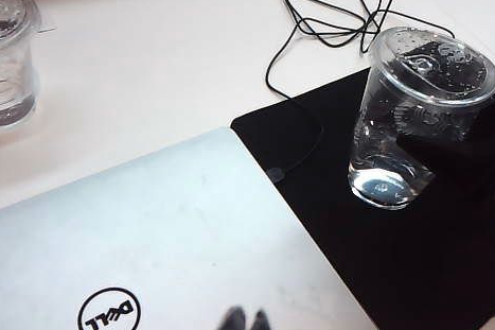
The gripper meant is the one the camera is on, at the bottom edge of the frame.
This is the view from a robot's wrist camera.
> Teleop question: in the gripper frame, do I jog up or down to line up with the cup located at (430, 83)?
down
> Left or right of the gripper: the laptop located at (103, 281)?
left
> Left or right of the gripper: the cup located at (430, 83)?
right
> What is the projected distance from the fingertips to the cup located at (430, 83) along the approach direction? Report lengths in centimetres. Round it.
approximately 26 centimetres
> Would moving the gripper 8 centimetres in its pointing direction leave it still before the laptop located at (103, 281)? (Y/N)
Y
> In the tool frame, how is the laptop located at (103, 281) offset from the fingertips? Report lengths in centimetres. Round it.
left by 13 centimetres, down by 18 centimetres and forward by 19 centimetres
